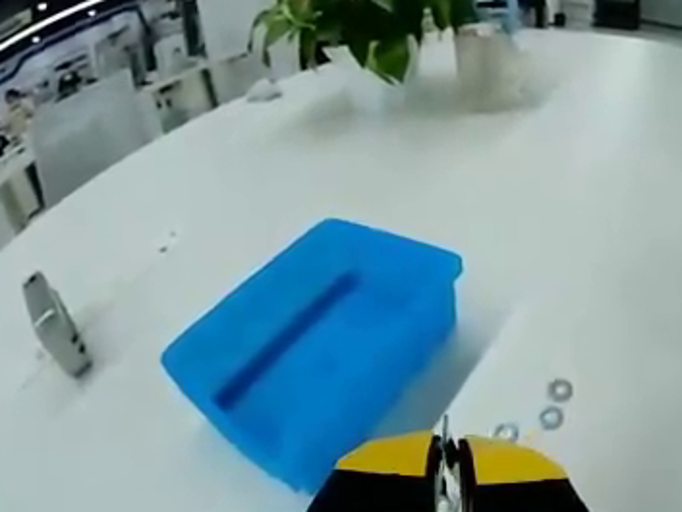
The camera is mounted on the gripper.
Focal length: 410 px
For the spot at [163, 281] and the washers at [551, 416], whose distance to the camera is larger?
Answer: the spot at [163, 281]
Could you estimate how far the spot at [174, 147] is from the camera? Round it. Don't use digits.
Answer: eighty-two centimetres
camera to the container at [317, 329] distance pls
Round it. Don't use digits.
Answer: thirty centimetres
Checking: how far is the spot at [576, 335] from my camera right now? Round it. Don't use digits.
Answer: twenty-three centimetres
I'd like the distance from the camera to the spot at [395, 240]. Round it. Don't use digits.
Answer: twenty-eight centimetres
